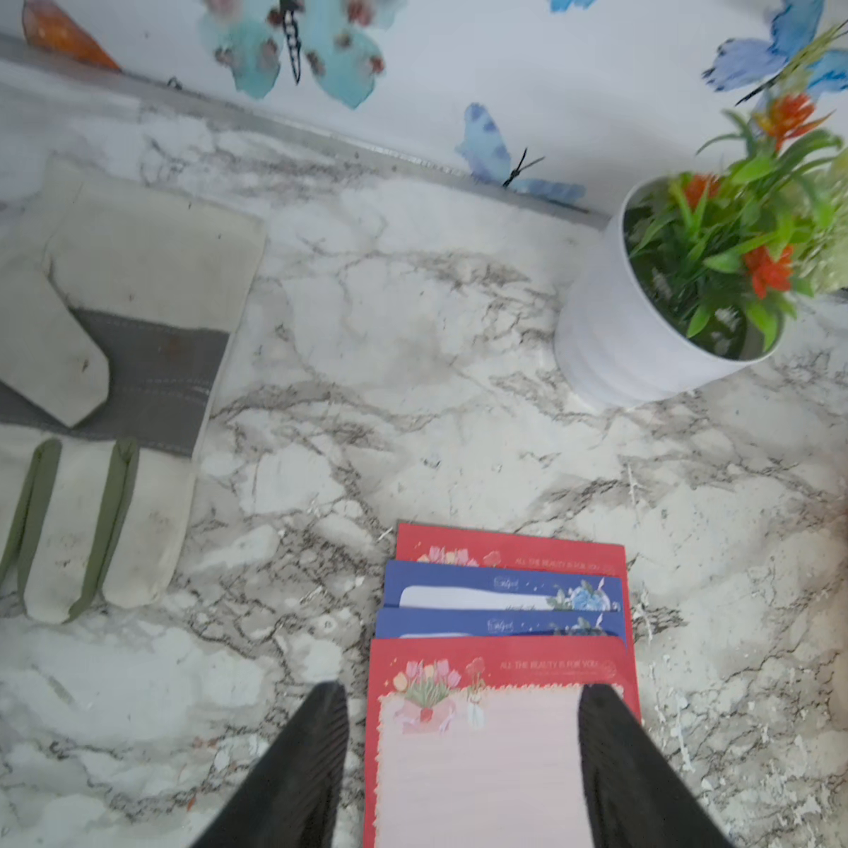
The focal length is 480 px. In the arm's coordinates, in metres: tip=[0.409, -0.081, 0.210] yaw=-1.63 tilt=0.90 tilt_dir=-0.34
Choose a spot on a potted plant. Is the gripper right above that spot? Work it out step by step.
Potted plant: at (728, 243)
Going straight down, the gripper lands at: (342, 661)
Gap right in the image ≈ 0.154 m
Gap up in the image ≈ 0.182 m
Image right, in the arm's axes = (cos(yaw), sin(yaw)) = (cos(-1.63), sin(-1.63)) = (-0.059, -0.998)
Image up, in the arm's axes = (-sin(yaw), cos(yaw)) = (0.998, -0.059)
Move = gap right × image right + gap up × image up = 0.154 × (-0.059, -0.998) + 0.182 × (0.998, -0.059) = (0.173, -0.164) m
New position = tip + move = (0.409, -0.081) + (0.173, -0.164) = (0.582, -0.245) m
Distance to move = √(0.173² + (-0.164)²) = 0.238 m
Lined up (within 0.02 m)? 0.238 ≥ 0.02, so no
